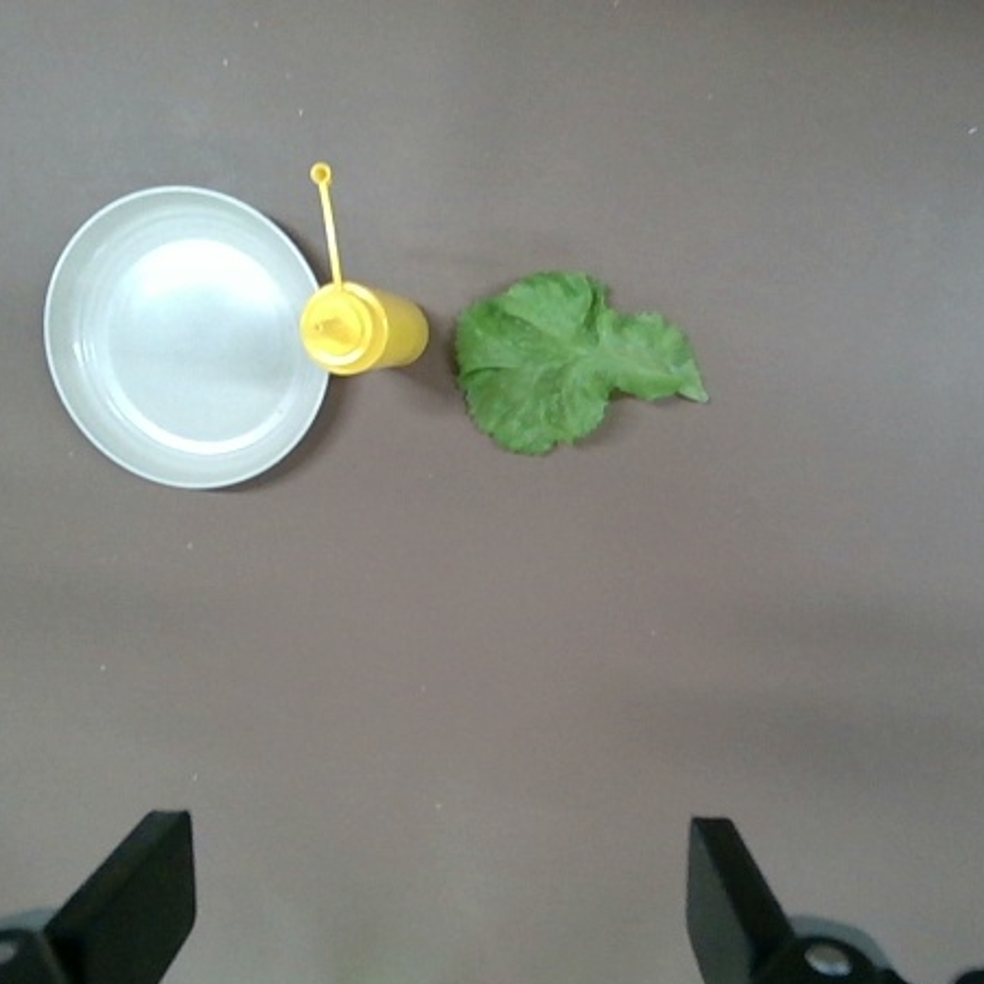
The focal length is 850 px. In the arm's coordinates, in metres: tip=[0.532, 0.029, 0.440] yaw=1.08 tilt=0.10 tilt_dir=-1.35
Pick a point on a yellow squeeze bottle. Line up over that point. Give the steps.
Yellow squeeze bottle: pixel (355, 326)
Going straight down, the gripper lands at: (528, 500)
Gap right in the image ≈ -0.082 m
Gap up in the image ≈ 0.113 m
Image right, in the arm's axes = (cos(yaw), sin(yaw)) = (cos(1.08), sin(1.08)) = (0.471, 0.882)
Image up, in the arm's axes = (-sin(yaw), cos(yaw)) = (-0.882, 0.471)
Move = gap right × image right + gap up × image up = -0.082 × (0.471, 0.882) + 0.113 × (-0.882, 0.471) = (-0.138, -0.019) m
Goal = tip + move = (0.532, 0.029) + (-0.138, -0.019) = (0.394, 0.010) m
Length of the move = √((-0.138)² + (-0.019)²) = 0.139 m
Lined up before the move (within 0.02 m)? 0.139 ≥ 0.02, so no
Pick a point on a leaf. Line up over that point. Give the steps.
Leaf: pixel (545, 355)
Going straight down, the gripper lands at: (528, 500)
Gap right in the image ≈ 0.013 m
Gap up in the image ≈ 0.100 m
Image right, in the arm's axes = (cos(yaw), sin(yaw)) = (cos(1.08), sin(1.08)) = (0.471, 0.882)
Image up, in the arm's axes = (-sin(yaw), cos(yaw)) = (-0.882, 0.471)
Move = gap right × image right + gap up × image up = 0.013 × (0.471, 0.882) + 0.100 × (-0.882, 0.471) = (-0.082, 0.059) m
Goal = tip + move = (0.532, 0.029) + (-0.082, 0.059) = (0.450, 0.088) m
Length of the move = √((-0.082)² + 0.059²) = 0.101 m
Lined up before the move (within 0.02 m)? 0.101 ≥ 0.02, so no
